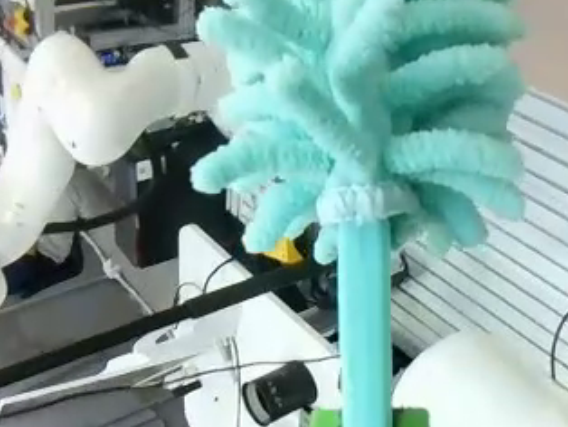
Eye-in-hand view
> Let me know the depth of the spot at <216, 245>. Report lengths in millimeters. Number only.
1236
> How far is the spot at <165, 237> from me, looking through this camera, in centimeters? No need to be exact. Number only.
262
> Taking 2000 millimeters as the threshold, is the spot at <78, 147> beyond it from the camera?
nope
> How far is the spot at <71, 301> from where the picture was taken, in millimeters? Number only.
4176
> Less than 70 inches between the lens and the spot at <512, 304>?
yep
